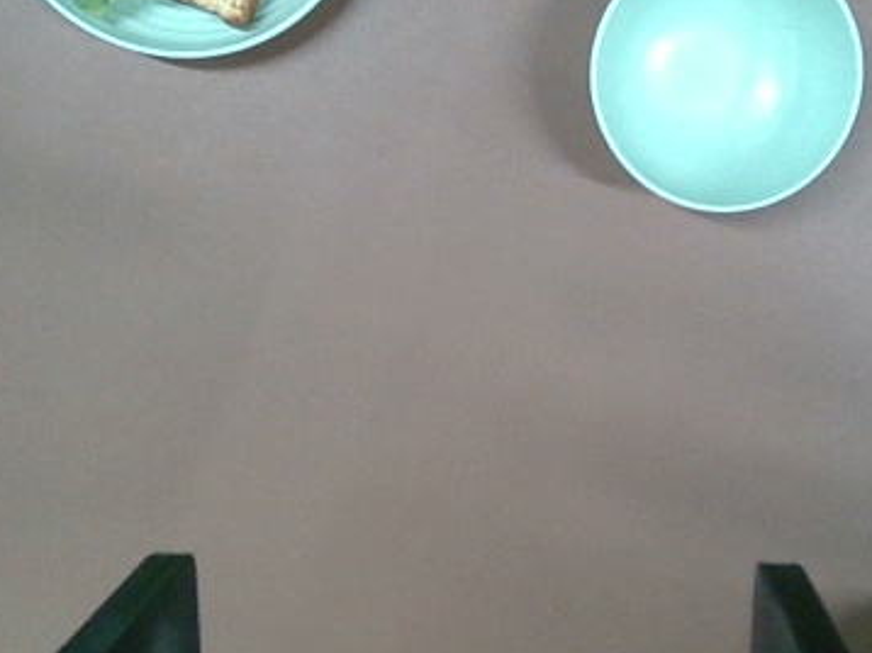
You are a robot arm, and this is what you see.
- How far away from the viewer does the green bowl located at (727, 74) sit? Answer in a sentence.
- Along the camera's viewing axis, the green bowl located at (727, 74) is 506 millimetres out.
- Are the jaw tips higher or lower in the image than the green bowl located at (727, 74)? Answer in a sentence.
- In the image, the jaw tips appear lower than the green bowl located at (727, 74).
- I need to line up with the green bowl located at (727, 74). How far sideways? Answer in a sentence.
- The horizontal offset in the image from the tool tip to the green bowl located at (727, 74) is 112 millimetres to the right.
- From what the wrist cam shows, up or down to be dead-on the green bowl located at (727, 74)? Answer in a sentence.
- In my own camera frame, to point at the green bowl located at (727, 74) I have to go up.
